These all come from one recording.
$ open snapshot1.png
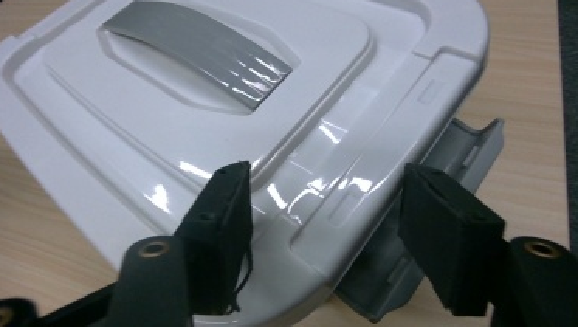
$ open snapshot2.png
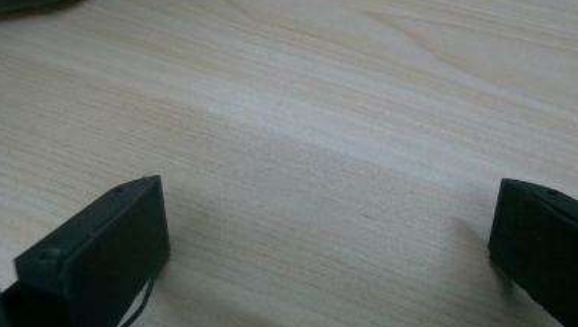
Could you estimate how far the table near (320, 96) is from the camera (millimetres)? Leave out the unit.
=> 123
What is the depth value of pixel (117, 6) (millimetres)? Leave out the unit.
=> 148
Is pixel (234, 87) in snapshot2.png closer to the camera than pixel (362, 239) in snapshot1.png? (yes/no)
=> No.
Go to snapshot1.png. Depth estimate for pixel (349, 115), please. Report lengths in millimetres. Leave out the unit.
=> 128
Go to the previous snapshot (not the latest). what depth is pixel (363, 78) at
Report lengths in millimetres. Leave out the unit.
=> 143
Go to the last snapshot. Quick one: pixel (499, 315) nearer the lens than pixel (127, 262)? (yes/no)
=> No.
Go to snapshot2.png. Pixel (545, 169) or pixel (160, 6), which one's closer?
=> pixel (545, 169)
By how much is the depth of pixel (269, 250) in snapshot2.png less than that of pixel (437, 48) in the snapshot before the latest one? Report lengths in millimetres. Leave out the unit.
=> 26
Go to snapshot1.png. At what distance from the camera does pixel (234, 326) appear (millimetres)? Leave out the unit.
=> 89
